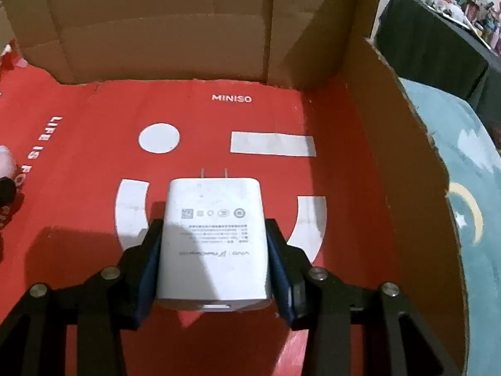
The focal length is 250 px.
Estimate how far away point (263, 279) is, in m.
0.087
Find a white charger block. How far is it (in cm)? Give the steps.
Position in the image: (213, 260)
Endpoints: (161, 244), (266, 244)
Apparent size = 266 - 161 = 105 px
Physical size ≈ 4.3 cm
Depth = focal length · physical size / apparent size = 250 · 4.3 / 105 = 10.2 cm
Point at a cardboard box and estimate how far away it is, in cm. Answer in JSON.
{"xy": [278, 12], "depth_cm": 17.6}
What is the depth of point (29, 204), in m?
0.159
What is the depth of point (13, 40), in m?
0.202
